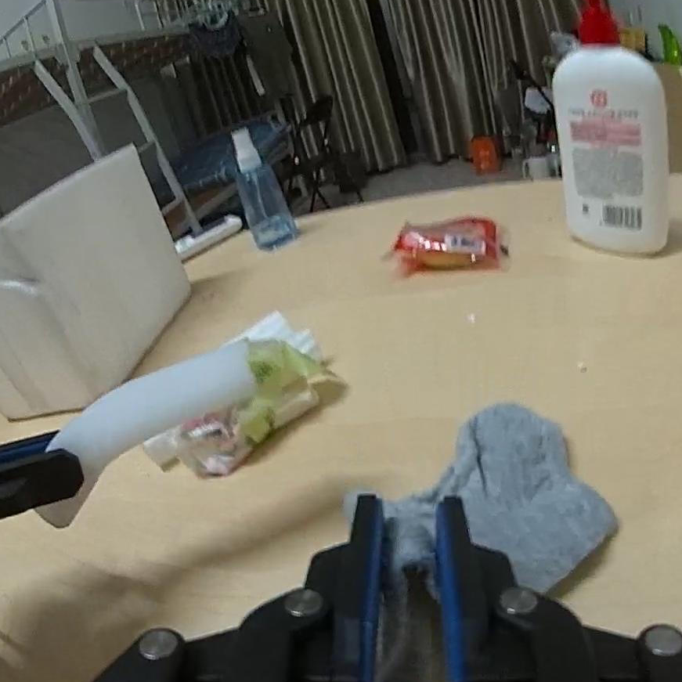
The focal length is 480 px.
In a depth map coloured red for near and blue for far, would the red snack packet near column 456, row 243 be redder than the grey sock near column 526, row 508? no
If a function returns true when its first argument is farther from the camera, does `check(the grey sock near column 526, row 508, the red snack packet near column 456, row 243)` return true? no
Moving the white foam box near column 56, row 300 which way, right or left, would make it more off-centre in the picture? left
